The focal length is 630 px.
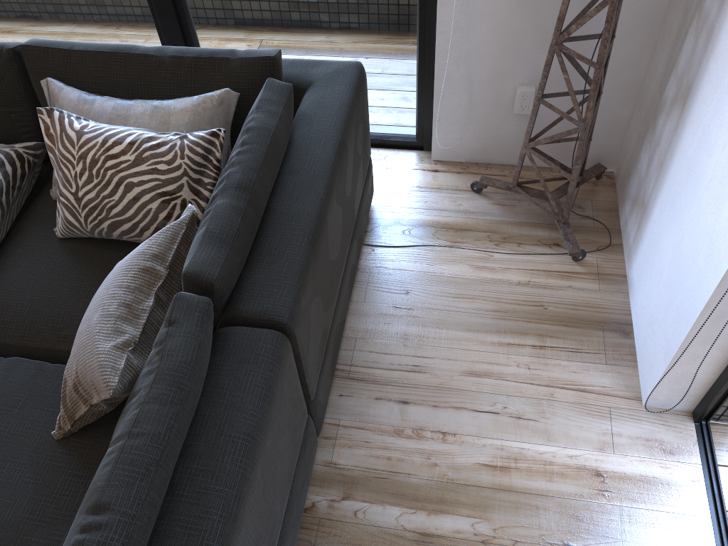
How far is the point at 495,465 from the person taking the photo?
1.69m

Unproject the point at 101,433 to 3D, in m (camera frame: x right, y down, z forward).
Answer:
(-0.59, 0.34, 1.41)

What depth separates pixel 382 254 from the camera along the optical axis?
85.8 inches

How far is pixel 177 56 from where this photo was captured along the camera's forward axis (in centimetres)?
177

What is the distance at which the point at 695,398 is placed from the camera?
5.57 feet

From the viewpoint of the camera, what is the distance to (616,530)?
5.14 feet

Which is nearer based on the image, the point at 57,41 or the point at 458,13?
the point at 57,41

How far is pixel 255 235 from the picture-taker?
1480 mm

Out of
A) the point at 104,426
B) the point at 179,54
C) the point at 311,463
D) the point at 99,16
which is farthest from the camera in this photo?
the point at 99,16

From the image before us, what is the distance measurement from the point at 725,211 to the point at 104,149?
146cm

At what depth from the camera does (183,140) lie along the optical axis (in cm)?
160

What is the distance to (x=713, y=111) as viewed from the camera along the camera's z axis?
1.46 meters

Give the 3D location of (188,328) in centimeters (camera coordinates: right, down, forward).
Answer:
(-33, 9, 118)

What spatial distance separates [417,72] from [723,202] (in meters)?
1.23

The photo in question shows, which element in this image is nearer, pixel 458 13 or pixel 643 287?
pixel 643 287

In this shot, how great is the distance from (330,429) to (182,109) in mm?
970

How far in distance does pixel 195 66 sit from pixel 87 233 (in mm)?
552

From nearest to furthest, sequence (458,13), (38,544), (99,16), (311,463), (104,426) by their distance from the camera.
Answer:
(38,544)
(104,426)
(311,463)
(458,13)
(99,16)

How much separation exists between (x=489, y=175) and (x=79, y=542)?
1884 millimetres

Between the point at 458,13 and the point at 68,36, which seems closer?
the point at 458,13

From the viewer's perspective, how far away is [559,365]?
1870mm

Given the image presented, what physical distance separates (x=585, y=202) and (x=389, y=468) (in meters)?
1.22

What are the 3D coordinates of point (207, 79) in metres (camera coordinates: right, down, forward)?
(-0.44, -0.57, 1.77)
